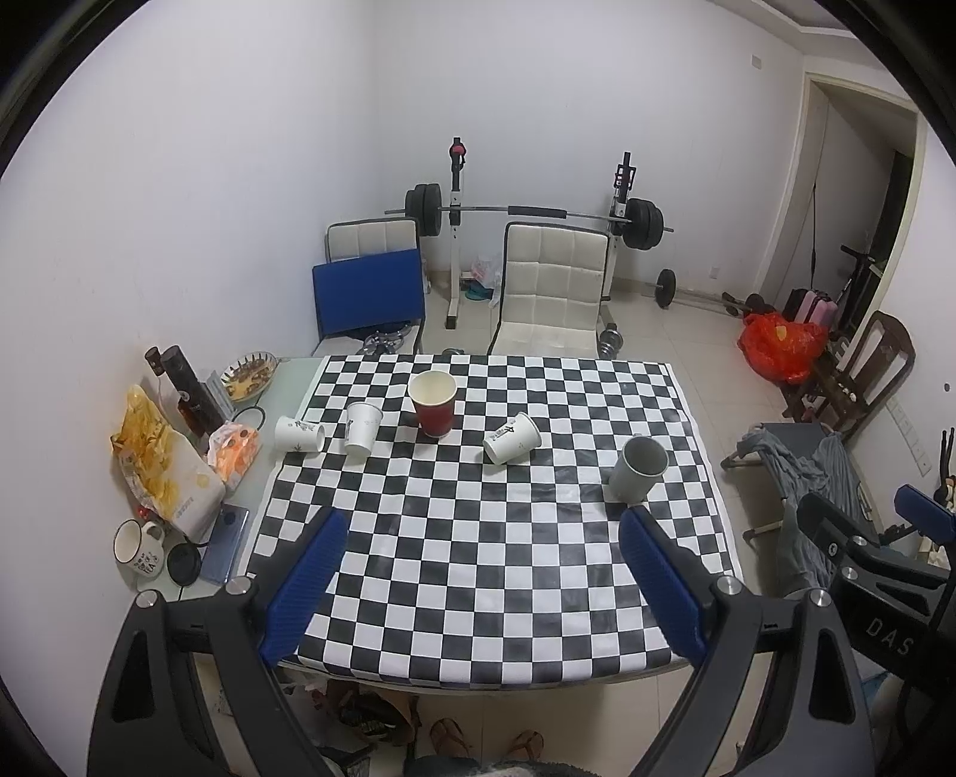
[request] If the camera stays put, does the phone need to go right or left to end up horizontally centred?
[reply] right
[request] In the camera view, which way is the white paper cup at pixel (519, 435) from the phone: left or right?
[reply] right
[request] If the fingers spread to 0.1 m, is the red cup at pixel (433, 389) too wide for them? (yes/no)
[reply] no
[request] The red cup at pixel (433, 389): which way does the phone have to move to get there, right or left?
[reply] right
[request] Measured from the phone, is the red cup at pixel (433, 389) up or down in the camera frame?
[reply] up
